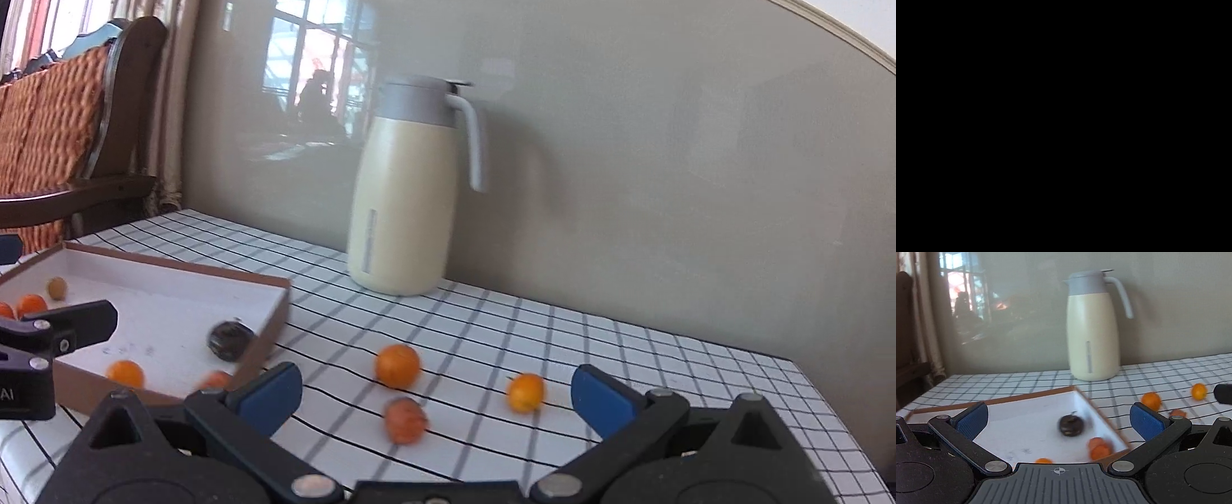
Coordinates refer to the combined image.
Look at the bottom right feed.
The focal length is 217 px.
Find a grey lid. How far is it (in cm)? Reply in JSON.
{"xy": [1087, 283], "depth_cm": 49.8}
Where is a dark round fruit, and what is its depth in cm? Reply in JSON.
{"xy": [1070, 425], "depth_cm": 31.9}
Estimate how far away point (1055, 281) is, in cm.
63.5
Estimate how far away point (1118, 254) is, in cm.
59.2
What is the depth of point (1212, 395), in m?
0.364
